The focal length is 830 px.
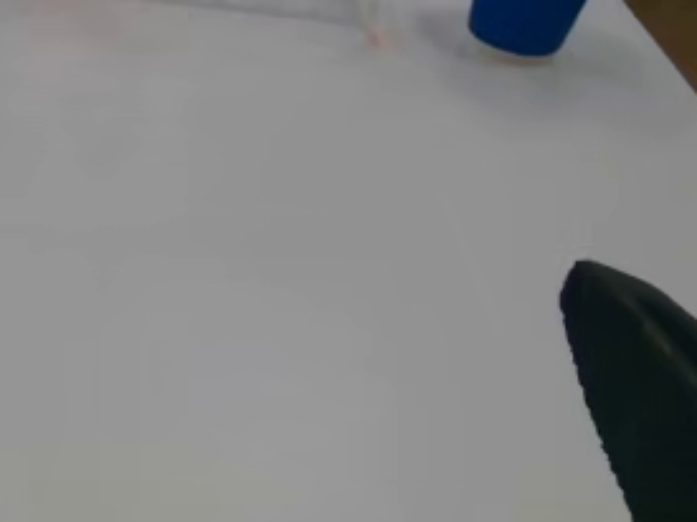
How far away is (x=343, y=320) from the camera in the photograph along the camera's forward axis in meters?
0.326

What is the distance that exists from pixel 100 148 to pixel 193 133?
0.049 metres

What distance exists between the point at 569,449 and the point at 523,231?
4.92 inches

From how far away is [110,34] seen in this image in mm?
467

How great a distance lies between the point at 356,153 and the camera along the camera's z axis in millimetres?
422

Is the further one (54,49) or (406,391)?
(54,49)

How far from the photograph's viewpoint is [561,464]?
0.295 meters

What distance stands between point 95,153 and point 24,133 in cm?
3.7

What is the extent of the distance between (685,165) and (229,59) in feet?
0.818

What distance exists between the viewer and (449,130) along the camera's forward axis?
45.6 centimetres

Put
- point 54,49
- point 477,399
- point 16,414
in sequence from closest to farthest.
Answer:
1. point 16,414
2. point 477,399
3. point 54,49

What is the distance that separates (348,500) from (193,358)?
0.246 ft

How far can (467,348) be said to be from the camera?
0.329m

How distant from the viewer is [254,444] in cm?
26.9

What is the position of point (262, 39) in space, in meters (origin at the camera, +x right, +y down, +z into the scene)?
(-0.052, -0.131, 0.496)

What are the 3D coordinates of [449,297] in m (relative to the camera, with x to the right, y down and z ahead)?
(0.039, 0.016, 0.350)

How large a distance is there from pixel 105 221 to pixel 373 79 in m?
0.204

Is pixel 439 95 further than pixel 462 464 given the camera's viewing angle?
Yes

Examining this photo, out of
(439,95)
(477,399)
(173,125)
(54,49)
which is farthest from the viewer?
(439,95)

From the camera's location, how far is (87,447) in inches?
9.90

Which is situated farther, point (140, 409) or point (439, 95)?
point (439, 95)

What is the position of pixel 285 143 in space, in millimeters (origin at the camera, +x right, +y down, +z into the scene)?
(-33, -58, 415)

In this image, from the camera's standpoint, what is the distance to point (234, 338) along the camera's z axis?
0.305 meters
